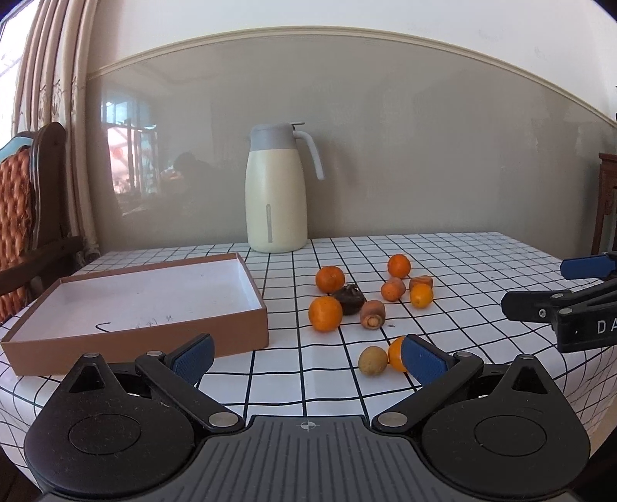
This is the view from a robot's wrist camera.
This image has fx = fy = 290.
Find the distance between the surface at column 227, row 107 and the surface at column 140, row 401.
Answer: 73.1 cm.
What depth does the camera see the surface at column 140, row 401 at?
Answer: 6.0 cm.
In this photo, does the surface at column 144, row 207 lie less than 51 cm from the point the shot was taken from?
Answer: No.
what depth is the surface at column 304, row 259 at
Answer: 57.0 cm.
